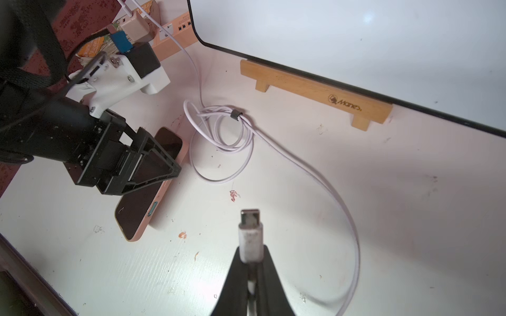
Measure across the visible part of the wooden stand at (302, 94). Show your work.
Physical size ≈ 16.2 cm
Opposite edges: (256, 80), (386, 120)
Size in pixels = √((386 - 256)² + (120 - 80)²) = 136 px
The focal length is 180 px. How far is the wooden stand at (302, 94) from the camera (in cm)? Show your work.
Depth = focal length · physical size / size in pixels = 180 · 16.2 / 136 = 21.4 cm
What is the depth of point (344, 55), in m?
0.188
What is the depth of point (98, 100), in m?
0.183
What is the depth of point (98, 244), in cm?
29.3
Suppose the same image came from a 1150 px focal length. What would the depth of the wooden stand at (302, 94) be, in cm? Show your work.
Depth = focal length · physical size / size in pixels = 1150 · 16.2 / 136 = 137.0 cm
